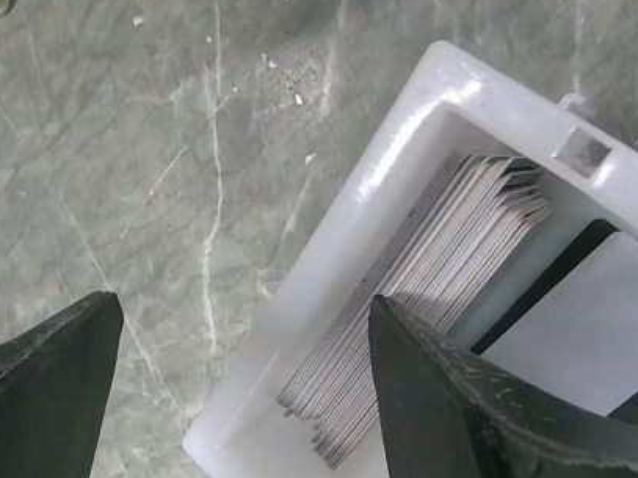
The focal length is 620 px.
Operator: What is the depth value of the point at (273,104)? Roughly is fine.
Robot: The z-distance from the camera to the point at (273,104) is 0.22 metres.
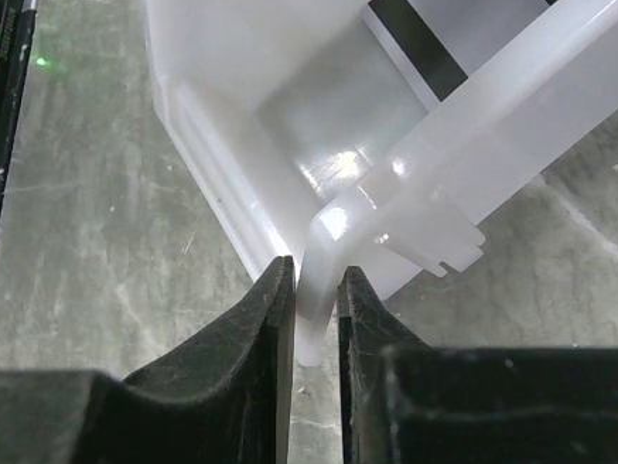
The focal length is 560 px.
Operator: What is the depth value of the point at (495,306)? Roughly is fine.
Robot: The z-distance from the camera to the point at (495,306) is 0.17 metres.
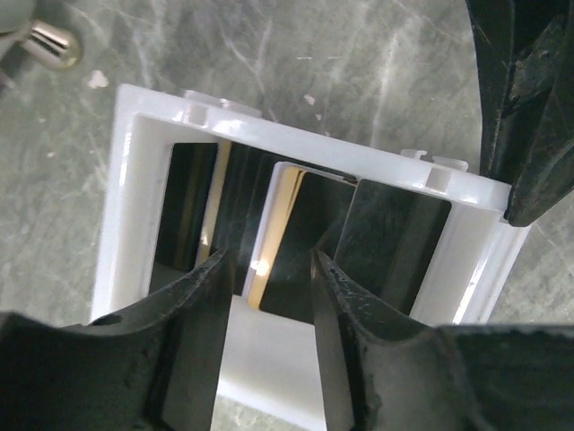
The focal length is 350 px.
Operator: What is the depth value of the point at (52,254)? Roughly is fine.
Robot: The z-distance from the camera to the point at (52,254) is 0.26 metres.
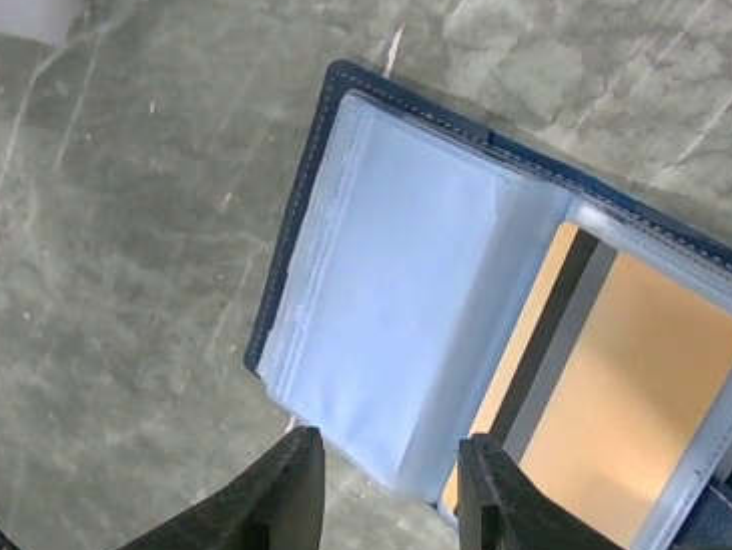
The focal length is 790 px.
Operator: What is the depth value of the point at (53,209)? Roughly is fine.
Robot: The z-distance from the camera to the point at (53,209) is 0.33 metres.
